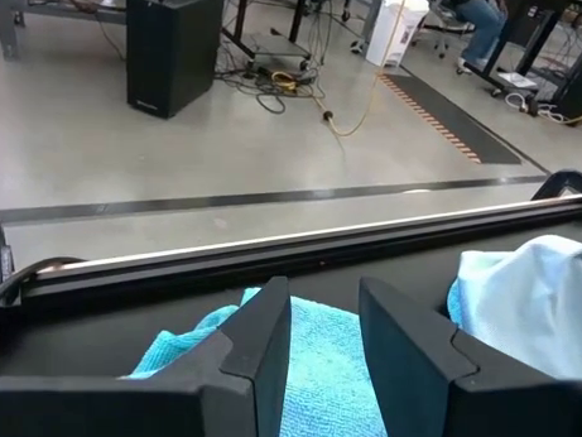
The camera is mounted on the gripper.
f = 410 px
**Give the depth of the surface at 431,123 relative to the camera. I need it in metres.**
3.053 m

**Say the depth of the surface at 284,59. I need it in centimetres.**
316.8 cm

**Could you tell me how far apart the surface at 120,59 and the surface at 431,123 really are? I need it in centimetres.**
221.2 cm

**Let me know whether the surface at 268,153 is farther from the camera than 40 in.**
Yep

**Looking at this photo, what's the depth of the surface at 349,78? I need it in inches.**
132.9 in

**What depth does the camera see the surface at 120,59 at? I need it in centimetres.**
263.7 cm

